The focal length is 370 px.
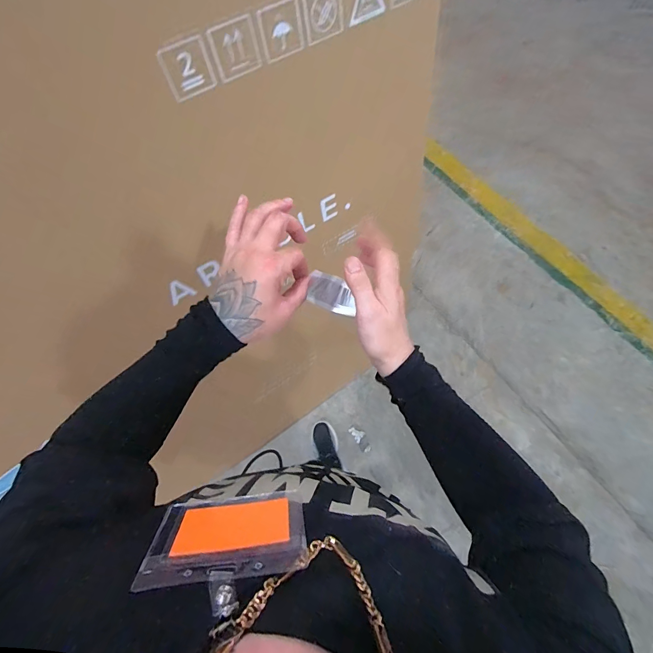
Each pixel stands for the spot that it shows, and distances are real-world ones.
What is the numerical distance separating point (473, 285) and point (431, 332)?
36.4cm

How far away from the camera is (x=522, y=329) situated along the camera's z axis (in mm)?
1624

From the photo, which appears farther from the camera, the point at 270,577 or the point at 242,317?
the point at 242,317

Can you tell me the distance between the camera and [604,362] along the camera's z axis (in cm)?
152.3

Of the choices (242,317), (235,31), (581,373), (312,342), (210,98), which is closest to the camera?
(242,317)

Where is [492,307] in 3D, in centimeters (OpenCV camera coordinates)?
(75.8, -8.8, 167.1)

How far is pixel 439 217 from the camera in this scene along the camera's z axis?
1929 millimetres

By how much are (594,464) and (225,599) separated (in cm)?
154.5

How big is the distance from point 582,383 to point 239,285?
65.53 inches

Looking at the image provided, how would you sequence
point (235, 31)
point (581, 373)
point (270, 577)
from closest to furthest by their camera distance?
point (270, 577) < point (235, 31) < point (581, 373)

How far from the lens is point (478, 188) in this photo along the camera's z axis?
6.271ft

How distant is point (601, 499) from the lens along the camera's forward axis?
1267 millimetres

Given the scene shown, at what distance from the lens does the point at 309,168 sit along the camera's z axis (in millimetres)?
783

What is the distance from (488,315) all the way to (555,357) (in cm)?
32.6

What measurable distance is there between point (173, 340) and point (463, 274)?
5.481 feet

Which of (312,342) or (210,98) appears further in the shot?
(312,342)

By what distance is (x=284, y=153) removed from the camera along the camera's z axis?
746 millimetres

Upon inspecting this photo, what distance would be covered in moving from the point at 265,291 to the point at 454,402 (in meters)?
0.223

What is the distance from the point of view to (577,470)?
1.274 m

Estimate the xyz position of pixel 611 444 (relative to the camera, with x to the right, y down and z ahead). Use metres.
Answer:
(1.013, 0.421, 1.300)

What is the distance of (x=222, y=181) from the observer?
70.3 cm

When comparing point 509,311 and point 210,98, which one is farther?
point 509,311

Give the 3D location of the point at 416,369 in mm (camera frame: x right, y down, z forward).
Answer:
(92, 44, 371)
